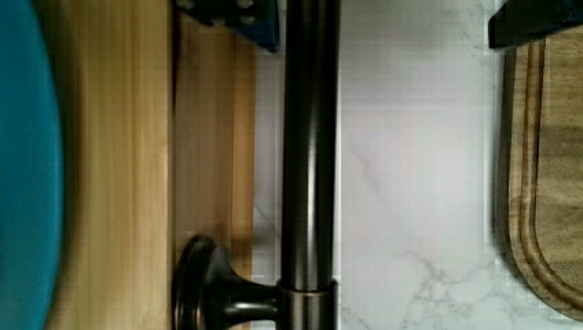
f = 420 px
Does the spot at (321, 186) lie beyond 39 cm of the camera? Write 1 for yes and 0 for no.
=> 0
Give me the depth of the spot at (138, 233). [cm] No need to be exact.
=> 13 cm
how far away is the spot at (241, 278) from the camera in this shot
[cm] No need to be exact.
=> 17 cm
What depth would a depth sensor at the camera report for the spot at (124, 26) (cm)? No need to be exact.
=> 12 cm
